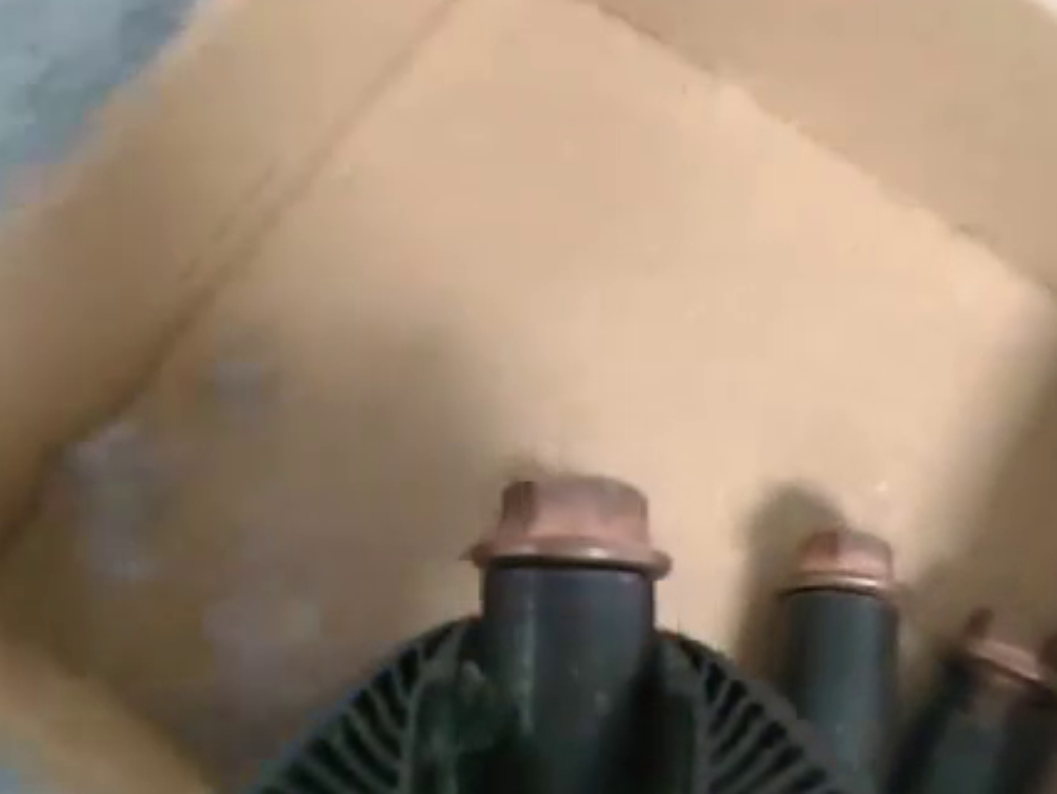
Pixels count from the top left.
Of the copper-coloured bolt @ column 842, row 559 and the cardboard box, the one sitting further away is the cardboard box.
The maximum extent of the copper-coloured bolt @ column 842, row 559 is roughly 15 mm.
